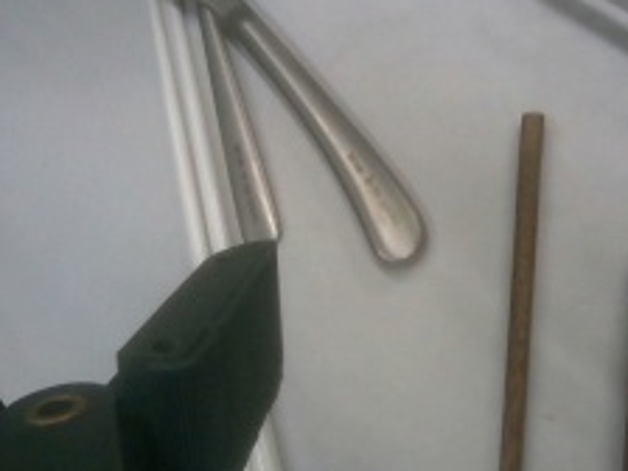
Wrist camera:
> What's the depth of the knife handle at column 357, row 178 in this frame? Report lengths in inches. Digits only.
7.7
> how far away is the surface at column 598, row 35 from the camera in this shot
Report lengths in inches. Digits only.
7.1
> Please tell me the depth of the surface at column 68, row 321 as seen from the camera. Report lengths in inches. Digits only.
8.8
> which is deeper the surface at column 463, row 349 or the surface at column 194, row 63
surface at column 194, row 63
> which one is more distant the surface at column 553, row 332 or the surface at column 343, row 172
surface at column 343, row 172
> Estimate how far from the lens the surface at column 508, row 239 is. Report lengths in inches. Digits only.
6.9
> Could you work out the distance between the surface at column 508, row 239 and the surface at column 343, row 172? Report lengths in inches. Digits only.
2.3
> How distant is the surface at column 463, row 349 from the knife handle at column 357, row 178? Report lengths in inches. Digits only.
2.5
